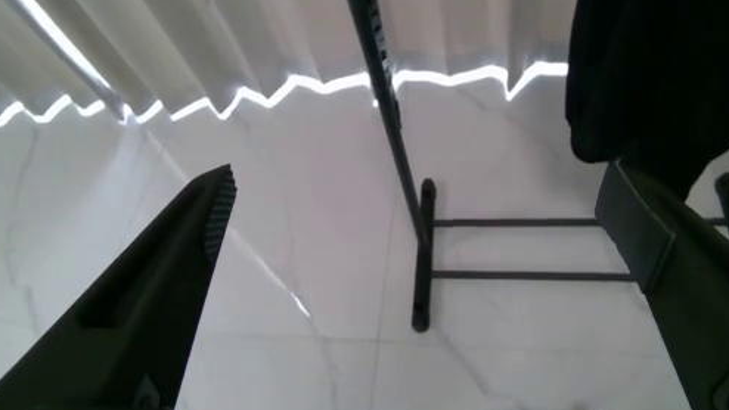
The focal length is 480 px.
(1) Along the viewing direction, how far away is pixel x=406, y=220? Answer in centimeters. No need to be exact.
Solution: Depth: 124 cm.
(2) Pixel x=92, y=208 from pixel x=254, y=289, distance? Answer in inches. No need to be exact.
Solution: Somewhere around 25 in.
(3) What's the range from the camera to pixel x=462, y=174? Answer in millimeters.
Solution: The camera is 1275 mm from pixel x=462, y=174.
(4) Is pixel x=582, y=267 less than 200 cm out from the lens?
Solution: Yes
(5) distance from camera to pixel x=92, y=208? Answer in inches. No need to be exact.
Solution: Estimated at 57 in.
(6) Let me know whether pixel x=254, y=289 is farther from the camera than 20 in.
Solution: Yes
